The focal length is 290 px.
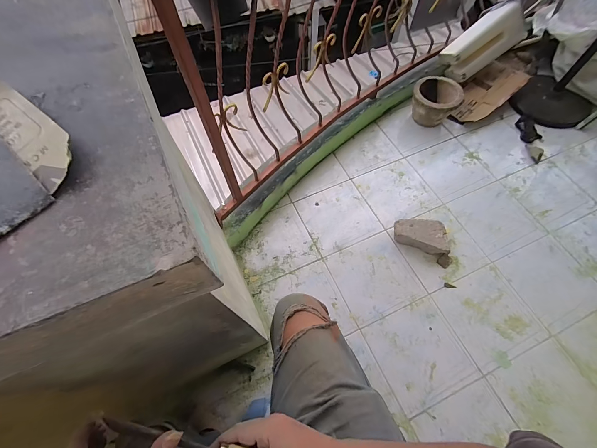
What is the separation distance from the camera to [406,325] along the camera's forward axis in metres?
1.033

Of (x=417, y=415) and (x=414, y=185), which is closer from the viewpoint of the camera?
(x=417, y=415)

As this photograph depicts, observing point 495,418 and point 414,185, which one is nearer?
point 495,418

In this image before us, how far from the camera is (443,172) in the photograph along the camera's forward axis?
51.57 inches

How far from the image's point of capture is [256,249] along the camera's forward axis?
46.28 inches

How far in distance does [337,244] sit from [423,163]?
594 mm

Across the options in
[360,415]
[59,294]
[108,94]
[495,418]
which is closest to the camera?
[59,294]

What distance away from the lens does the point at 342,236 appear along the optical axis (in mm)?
1191

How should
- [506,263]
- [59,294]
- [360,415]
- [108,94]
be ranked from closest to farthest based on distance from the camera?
[59,294] < [108,94] < [360,415] < [506,263]

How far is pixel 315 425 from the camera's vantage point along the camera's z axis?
43.7cm

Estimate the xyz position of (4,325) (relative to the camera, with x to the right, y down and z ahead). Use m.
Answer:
(-0.166, 0.057, 0.162)

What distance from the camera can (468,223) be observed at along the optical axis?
1.191 metres

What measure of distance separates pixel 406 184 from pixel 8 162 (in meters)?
1.305

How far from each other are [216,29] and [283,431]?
757mm

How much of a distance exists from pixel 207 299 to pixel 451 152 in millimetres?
1369

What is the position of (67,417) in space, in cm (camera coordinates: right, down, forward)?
(-44.2, 36.9, 54.9)

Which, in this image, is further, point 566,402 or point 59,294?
point 566,402

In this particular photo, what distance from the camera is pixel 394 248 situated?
3.771 ft

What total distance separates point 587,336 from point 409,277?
25.80 inches

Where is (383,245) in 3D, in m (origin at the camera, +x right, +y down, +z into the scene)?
(0.344, 0.089, 1.167)

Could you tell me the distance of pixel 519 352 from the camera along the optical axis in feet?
3.269

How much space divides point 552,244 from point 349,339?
3.085 ft

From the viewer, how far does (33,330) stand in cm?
17.0
